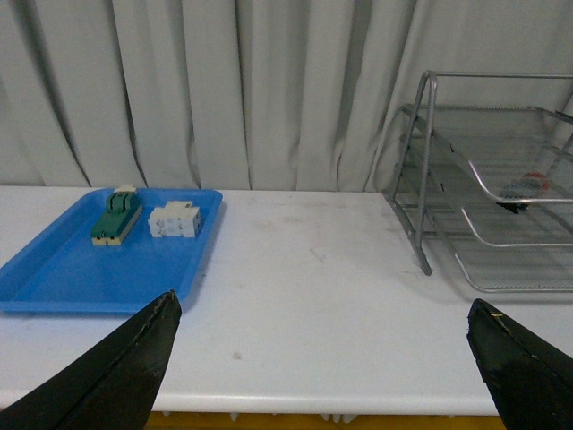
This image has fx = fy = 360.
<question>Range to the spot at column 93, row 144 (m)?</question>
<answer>0.688 m</answer>
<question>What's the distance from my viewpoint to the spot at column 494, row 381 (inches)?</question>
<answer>3.4 in</answer>
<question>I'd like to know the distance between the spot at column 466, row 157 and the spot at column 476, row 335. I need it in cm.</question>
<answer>38.4 cm</answer>
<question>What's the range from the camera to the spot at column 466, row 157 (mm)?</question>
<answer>425 mm</answer>
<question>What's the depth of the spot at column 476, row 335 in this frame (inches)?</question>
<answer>3.7 in</answer>
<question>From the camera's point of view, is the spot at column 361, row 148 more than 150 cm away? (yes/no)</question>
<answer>no</answer>
